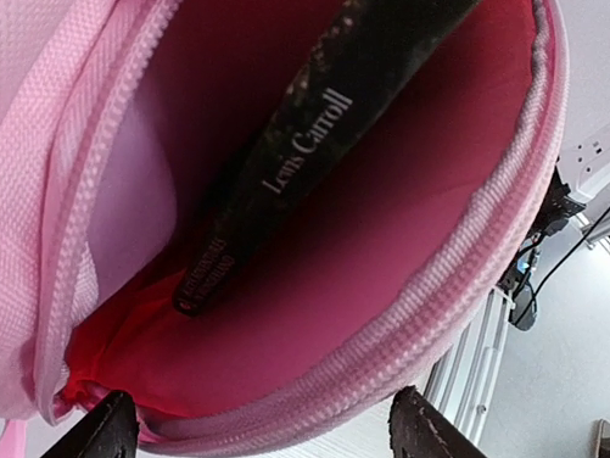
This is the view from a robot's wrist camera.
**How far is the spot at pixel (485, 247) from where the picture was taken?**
That's 6.6 centimeters.

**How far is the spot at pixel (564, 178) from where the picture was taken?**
That's 45.7 centimeters.

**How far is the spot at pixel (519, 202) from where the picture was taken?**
That's 6.5 centimeters.

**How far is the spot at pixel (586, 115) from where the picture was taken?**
That's 59.2 centimeters.

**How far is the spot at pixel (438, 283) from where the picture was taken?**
That's 6.7 centimeters.

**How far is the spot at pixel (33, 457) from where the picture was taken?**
That's 26.3 centimeters.

